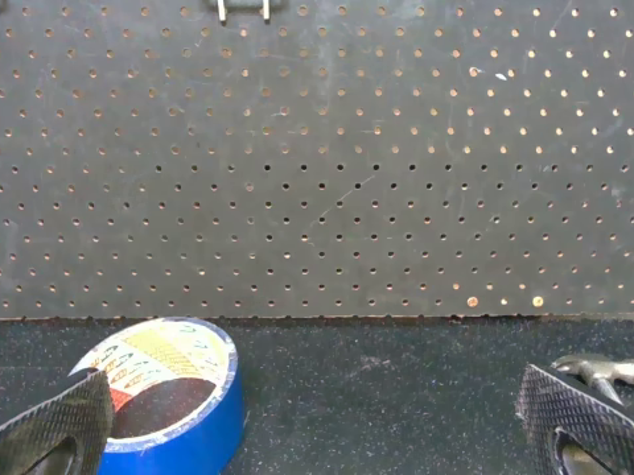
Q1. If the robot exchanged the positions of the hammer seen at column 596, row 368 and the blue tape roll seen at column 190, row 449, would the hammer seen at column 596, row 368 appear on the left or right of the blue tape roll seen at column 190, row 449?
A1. Left.

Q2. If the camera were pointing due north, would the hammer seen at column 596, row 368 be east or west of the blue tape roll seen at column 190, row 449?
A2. East.

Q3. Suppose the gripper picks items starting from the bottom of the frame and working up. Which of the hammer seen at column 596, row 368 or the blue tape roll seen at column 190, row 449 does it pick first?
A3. The blue tape roll.

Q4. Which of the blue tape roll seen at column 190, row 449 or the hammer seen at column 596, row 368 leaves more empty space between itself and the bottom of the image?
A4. The hammer.

